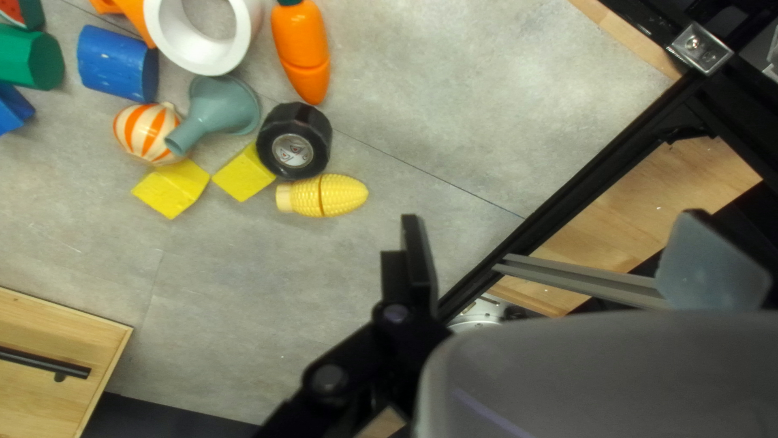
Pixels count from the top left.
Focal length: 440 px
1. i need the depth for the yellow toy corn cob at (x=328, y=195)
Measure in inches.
14.5
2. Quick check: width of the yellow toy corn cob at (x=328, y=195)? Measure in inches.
1.4
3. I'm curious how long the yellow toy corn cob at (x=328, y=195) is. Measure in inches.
3.1
